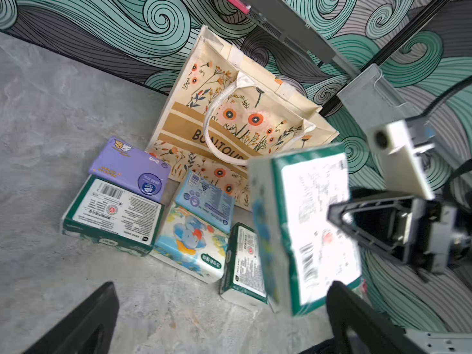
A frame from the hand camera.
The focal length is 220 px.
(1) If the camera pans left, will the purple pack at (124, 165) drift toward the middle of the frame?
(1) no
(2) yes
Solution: 2
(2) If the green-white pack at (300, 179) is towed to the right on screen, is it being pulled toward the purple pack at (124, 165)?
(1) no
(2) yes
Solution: 1
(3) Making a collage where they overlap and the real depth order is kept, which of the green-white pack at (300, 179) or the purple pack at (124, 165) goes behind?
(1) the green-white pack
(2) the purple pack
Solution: 2
